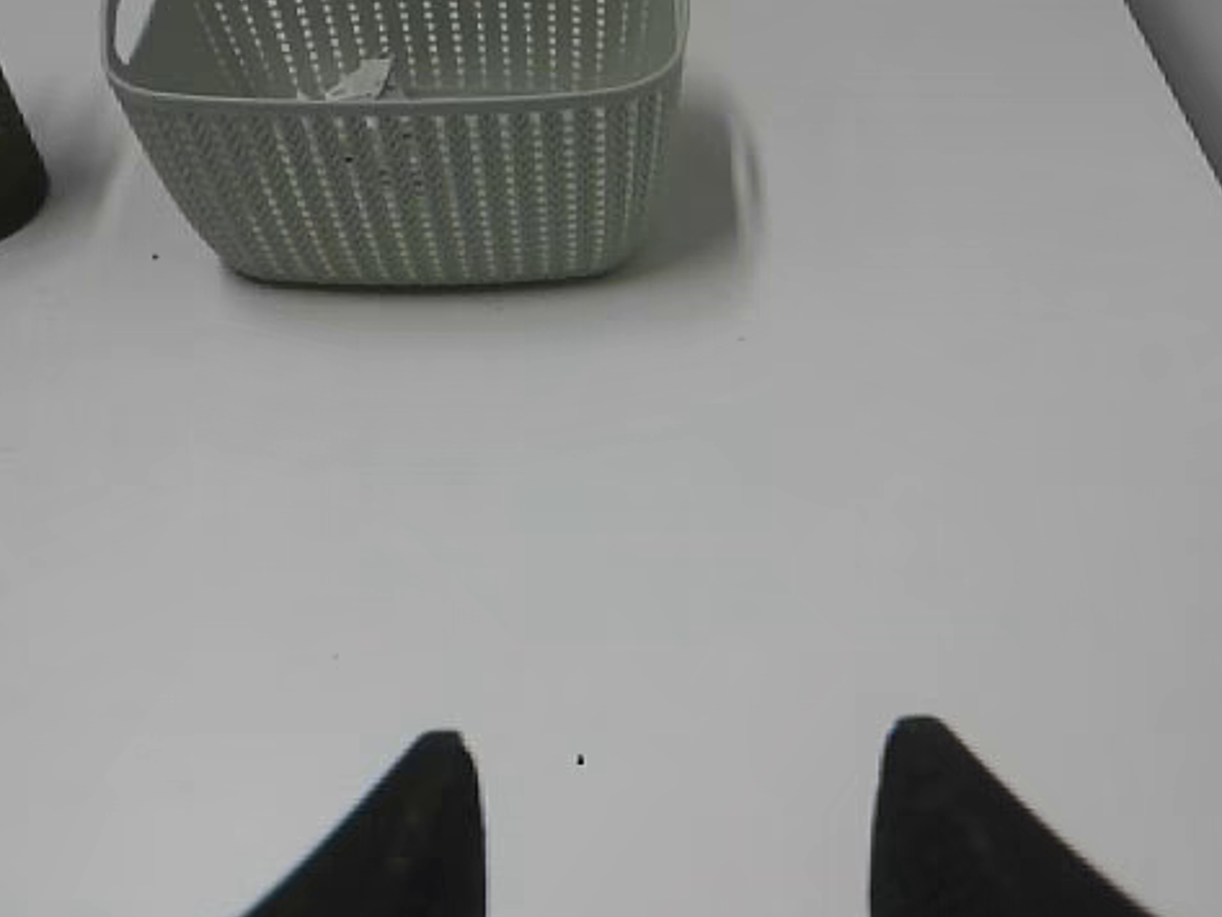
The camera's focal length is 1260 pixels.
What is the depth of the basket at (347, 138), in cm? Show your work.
Physical size ≈ 18.2 cm
Opposite edges: (140, 138), (667, 138)
Apparent size = 667 - 140 = 527 px
Depth = focal length * physical size / apparent size = 1260 * 18.2 / 527 = 43.5 cm
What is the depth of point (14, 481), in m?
0.436
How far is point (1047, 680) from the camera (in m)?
0.386
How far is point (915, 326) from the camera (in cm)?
48.3
